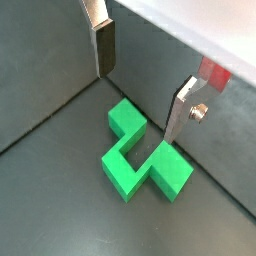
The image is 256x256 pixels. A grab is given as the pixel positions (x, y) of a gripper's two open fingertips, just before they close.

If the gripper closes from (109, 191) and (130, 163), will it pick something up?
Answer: Yes

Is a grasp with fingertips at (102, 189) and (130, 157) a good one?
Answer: Yes

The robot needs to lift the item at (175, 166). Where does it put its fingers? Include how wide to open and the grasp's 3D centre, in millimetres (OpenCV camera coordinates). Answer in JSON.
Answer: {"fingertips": [[108, 189], [130, 164]], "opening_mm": 51, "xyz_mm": [-8, 60, 264]}

